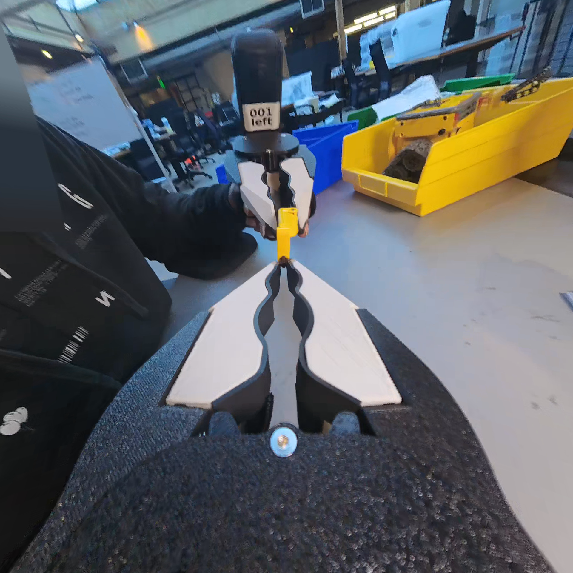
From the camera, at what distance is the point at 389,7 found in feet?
16.118

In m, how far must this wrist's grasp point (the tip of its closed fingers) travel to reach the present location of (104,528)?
0.129

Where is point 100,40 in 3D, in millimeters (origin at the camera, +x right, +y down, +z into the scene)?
(-3817, -5047, 4931)

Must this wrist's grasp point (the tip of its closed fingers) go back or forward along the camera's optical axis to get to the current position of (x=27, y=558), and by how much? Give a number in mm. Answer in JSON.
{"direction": "back", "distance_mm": 113}

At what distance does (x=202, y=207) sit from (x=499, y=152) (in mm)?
437

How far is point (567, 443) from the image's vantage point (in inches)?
5.58

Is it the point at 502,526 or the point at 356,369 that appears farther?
the point at 356,369

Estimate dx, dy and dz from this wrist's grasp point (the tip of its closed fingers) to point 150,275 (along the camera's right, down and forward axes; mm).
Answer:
(-184, -1, 173)

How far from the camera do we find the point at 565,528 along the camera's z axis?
0.392ft

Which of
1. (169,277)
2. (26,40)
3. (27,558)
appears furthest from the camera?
(26,40)

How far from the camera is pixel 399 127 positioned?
1.308ft

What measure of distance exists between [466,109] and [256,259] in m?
0.388

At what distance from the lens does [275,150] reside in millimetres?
248

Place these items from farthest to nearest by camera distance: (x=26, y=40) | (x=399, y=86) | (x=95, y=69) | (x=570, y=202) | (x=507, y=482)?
(x=26, y=40) → (x=399, y=86) → (x=95, y=69) → (x=570, y=202) → (x=507, y=482)

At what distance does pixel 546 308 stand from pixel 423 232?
0.533ft

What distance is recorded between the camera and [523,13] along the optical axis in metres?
3.537

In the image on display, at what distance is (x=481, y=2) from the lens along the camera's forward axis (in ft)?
13.049

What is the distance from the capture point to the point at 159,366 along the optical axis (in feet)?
0.238

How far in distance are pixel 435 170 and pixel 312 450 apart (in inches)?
14.93

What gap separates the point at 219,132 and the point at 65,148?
466.4 cm

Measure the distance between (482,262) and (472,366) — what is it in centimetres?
13.9

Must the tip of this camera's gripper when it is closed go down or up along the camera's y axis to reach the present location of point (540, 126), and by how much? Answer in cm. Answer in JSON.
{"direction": "up", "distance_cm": 21.0}

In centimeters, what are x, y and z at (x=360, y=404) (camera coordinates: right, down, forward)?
(1.9, 3.1, 6.3)

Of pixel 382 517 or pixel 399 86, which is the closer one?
pixel 382 517

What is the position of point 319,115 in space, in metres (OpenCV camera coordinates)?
(0.263, -1.358, 1.914)

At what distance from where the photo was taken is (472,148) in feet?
1.039
